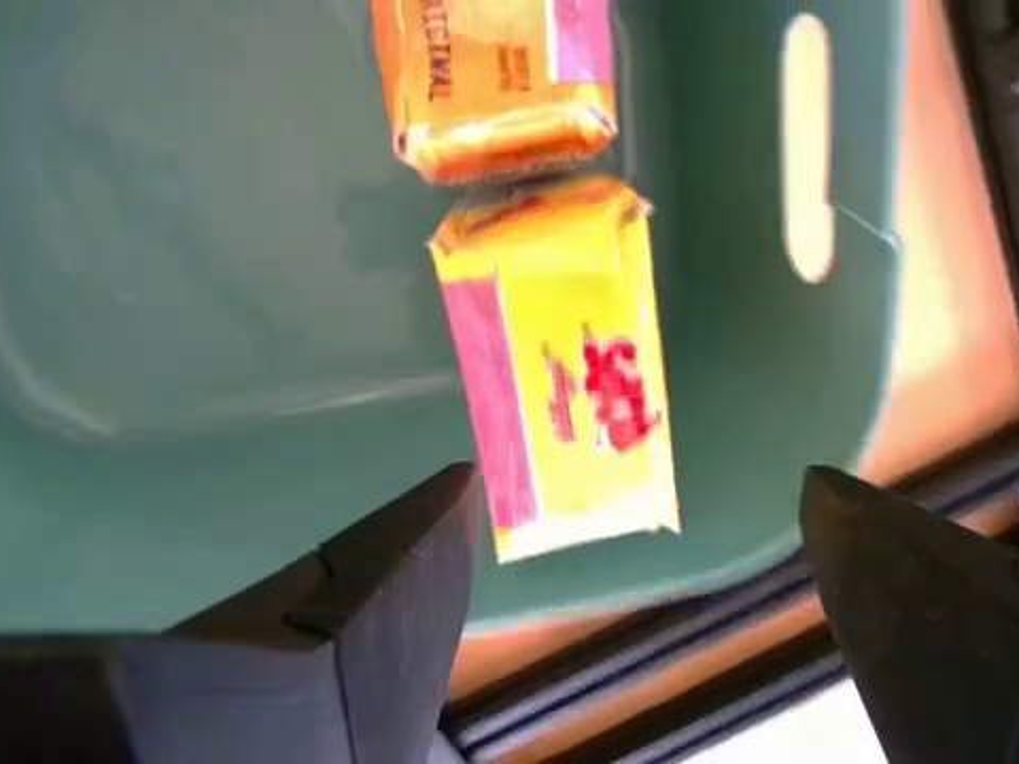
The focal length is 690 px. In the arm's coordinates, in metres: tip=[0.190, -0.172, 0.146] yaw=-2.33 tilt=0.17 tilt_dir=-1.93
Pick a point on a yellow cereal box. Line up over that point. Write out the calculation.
Yellow cereal box: at (540, 253)
Where the gripper would land: (618, 442)
Error right in the image ~ -0.015 m
Error up in the image ~ 0.036 m
Image right, in the arm's axes = (cos(yaw), sin(yaw)) = (cos(-2.33), sin(-2.33)) = (-0.688, -0.725)
Image up, in the arm's axes = (-sin(yaw), cos(yaw)) = (0.725, -0.688)
Move = error right * image right + error up * image up = -0.015 * (-0.688, -0.725) + 0.036 * (0.725, -0.688) = (0.036, -0.014) m
Goal = tip + move = (0.190, -0.172) + (0.036, -0.014) = (0.226, -0.186) m
Distance to move = sqrt(0.036**2 + (-0.014)**2) = 0.039 m
Lined up already (within 0.02 m)? 0.039 >= 0.02, so no
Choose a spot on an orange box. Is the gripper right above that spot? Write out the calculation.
Orange box: at (497, 64)
Where the gripper would land: (618, 442)
Error right in the image ~ -0.021 m
Error up in the image ~ 0.067 m
Image right, in the arm's axes = (cos(yaw), sin(yaw)) = (cos(-2.33), sin(-2.33)) = (-0.688, -0.725)
Image up, in the arm's axes = (-sin(yaw), cos(yaw)) = (0.725, -0.688)
Move = error right * image right + error up * image up = -0.021 * (-0.688, -0.725) + 0.067 * (0.725, -0.688) = (0.063, -0.031) m
Goal = tip + move = (0.190, -0.172) + (0.063, -0.031) = (0.253, -0.203) m
Distance to move = sqrt(0.063**2 + (-0.031)**2) = 0.070 m
Lined up (within 0.02 m)? 0.070 >= 0.02, so no
